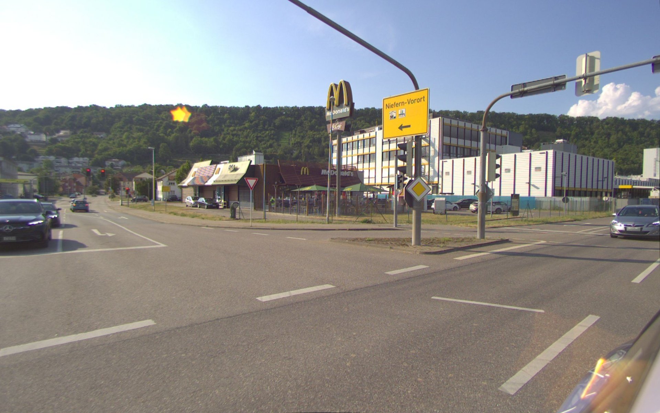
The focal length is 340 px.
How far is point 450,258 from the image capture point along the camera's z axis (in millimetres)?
8987

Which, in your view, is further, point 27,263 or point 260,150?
point 260,150

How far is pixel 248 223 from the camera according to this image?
23.1 metres

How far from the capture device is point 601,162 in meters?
63.3

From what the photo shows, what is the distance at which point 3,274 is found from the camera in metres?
7.09

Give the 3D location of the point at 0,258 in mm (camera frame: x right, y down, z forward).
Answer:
(-8759, 1461, 9198)

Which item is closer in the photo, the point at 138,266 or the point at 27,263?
the point at 138,266

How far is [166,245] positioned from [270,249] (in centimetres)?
395

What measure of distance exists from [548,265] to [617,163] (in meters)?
80.2

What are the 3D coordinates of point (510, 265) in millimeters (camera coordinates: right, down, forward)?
(4402, 1446, 8103)

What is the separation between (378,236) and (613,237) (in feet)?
33.0

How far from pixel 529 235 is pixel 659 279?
9372mm

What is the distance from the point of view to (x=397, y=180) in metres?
20.1

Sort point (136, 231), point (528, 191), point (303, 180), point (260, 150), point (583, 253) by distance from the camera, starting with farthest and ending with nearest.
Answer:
1. point (528, 191)
2. point (260, 150)
3. point (303, 180)
4. point (136, 231)
5. point (583, 253)

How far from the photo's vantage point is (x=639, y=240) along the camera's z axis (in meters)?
13.7

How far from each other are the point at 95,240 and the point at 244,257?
8.21 meters

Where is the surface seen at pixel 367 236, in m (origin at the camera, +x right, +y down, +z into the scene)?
(1.94, 1.48, 15.52)

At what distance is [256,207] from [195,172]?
64.4 ft

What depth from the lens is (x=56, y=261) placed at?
28.7 ft

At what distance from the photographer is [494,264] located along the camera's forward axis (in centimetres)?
827

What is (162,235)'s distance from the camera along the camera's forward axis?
52.7 ft

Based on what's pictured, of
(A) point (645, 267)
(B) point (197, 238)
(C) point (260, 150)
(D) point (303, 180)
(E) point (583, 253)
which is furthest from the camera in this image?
(C) point (260, 150)

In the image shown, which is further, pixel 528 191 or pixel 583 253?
pixel 528 191
